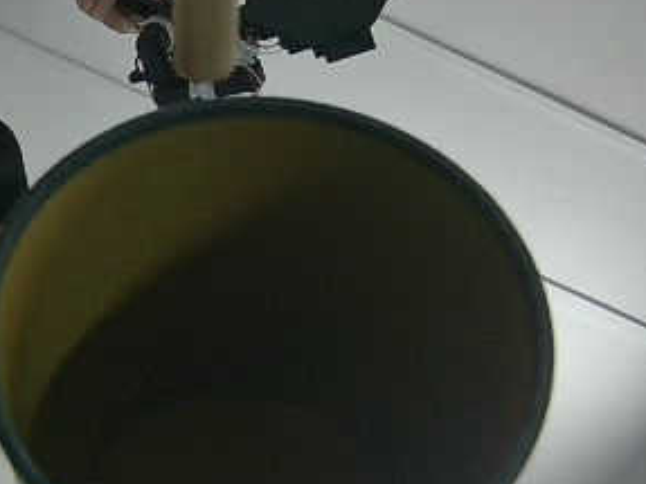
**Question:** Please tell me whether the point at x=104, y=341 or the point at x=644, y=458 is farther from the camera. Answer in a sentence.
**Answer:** Comparing how far the point at x=104, y=341 and the point at x=644, y=458 are from the camera, the farther is the point at x=644, y=458.

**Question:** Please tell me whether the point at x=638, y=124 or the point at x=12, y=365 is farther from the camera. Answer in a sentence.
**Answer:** Comparing how far the point at x=638, y=124 and the point at x=12, y=365 are from the camera, the farther is the point at x=638, y=124.

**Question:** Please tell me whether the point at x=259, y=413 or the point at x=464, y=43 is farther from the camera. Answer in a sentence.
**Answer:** Comparing how far the point at x=259, y=413 and the point at x=464, y=43 are from the camera, the farther is the point at x=464, y=43.

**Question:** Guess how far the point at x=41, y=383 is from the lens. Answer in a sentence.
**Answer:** The point at x=41, y=383 has a depth from the camera of 6.9 inches.

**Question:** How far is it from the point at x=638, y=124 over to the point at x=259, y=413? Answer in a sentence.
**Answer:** Taking depth into account, the point at x=638, y=124 and the point at x=259, y=413 are 97.0 inches apart.

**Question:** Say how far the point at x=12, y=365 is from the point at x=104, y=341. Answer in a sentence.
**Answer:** The direct distance between the point at x=12, y=365 and the point at x=104, y=341 works out to 1.2 inches.

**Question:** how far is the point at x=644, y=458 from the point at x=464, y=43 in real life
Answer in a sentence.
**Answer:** Between the point at x=464, y=43 and the point at x=644, y=458, the distance is 51.8 inches.

